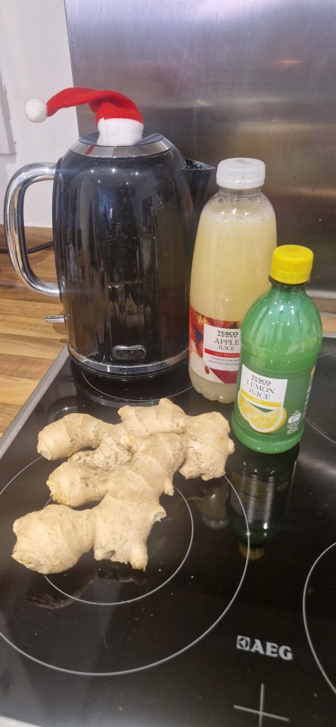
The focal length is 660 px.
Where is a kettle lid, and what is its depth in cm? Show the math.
Location: (122, 151)
Endpoints: (70, 149), (172, 146)
Apparent size = √((172 - 70)² + (149 - 146)²) = 102 px
True size ≈ 10.0 cm
Depth = focal length · true size / apparent size = 660 · 10.0 / 102 = 64.7 cm
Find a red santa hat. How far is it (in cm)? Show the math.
Location: (105, 110)
Endpoints: (28, 99), (143, 125)
Apparent size = √((143 - 28)² + (125 - 99)²) = 118 px
True size ≈ 11.4 cm
Depth = focal length · true size / apparent size = 660 · 11.4 / 118 = 63.8 cm
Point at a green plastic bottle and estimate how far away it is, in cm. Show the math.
Location: (278, 357)
Endpoints: (263, 451), (295, 245)
Apparent size = √((295 - 263)² + (451 - 245)²) = 208 px
True size ≈ 18.6 cm
Depth = focal length · true size / apparent size = 660 · 18.6 / 208 = 59.0 cm
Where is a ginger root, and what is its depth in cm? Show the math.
Location: (116, 482)
Endpoints: (14, 557), (216, 412)
Apparent size = √((216 - 14)² + (557 - 412)²) = 249 px
True size ≈ 21.5 cm
Depth = focal length · true size / apparent size = 660 · 21.5 / 249 = 57.0 cm
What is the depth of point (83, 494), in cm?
56.3
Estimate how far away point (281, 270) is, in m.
0.555
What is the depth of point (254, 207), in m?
0.629
